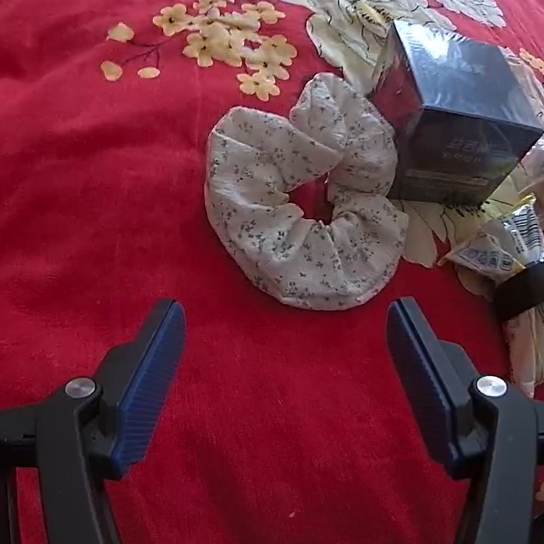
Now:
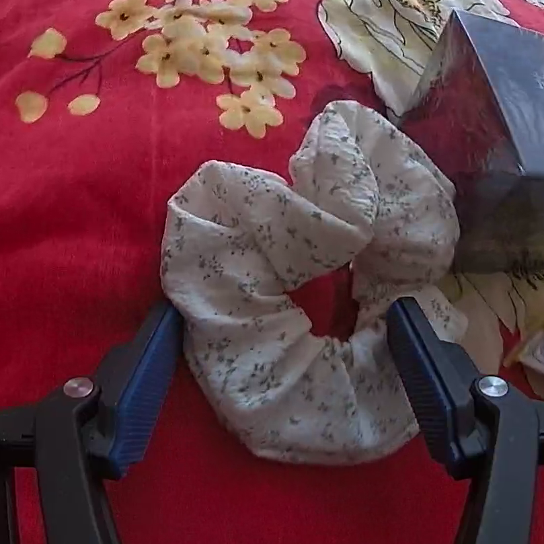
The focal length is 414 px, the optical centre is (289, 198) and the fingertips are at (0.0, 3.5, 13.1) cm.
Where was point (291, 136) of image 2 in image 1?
[286, 100]
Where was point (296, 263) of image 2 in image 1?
[297, 173]
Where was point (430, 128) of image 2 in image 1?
[379, 96]
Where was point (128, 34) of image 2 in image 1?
[176, 32]
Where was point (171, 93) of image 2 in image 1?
[207, 70]
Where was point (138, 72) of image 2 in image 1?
[184, 56]
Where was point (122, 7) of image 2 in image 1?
[169, 13]
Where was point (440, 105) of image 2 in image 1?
[384, 82]
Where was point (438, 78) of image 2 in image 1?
[383, 65]
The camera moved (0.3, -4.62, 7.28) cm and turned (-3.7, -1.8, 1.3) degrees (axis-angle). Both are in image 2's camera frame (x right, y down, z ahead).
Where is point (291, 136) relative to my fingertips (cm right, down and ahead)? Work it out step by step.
Match in image 1: (286, 100)
Lens distortion: small
Without the rotation = (286, 100) rotated by (3.7, 1.8, -1.3) degrees = (297, 71)
Disparity in y = 71 − 136 = -65 px
Pixels from centre = 71 − 198 = -127 px
Depth = (focal length × move down − pixels from centre × move ahead) / disparity = (414 × (-4.62) − (-127) × 7.28) / (-65) = (-1912.68 − (-924.56)) / (-65) = -988.12 / (-65) = 15.2 cm
Right of the camera = (x − centre x) × depth / focal length = (291 − 289) × 15.2 / 414 = 0.1 cm
Down from the camera = (y − centre y) × depth / focal length = (136 − 198) × 15.2 / 414 = -2.3 cm
Offset = (right, down, depth) − fingertips = (0.1, -2.3, 15.2) − (0.0, 3.5, 13.1) = (0.1, -5.8, 2.1) cm
Between the fingers? no
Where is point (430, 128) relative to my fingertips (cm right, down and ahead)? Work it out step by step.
Match in image 1: (379, 96)
Lens distortion: small
Without the rotation = (379, 96) rotated by (3.7, 1.8, -1.3) degrees = (392, 64)
Disparity in y = 64 − 128 = -64 px
Pixels from centre = 64 − 198 = -134 px
Depth = (focal length × move down − pixels from centre × move ahead) / disparity = (414 × (-4.62) − (-134) × 7.28) / (-64) = (-1912.68 − (-975.52)) / (-64) = -937.16 / (-64) = 14.6 cm
Right of the camera ≈ 5.3 cm
Down from the camera ≈ -2.6 cm
Offset = (right, down, depth) − fingertips = (5.3, -2.6, 14.6) − (0.0, 3.5, 13.1) = (5.3, -6.1, 1.5) cm
Between the fingers? no
